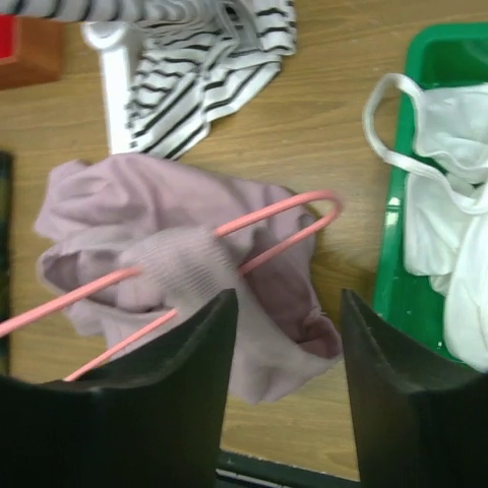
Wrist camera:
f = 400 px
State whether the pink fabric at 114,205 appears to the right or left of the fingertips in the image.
Left
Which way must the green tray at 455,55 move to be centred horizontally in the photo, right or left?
Left
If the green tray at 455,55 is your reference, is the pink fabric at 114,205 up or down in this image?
Down
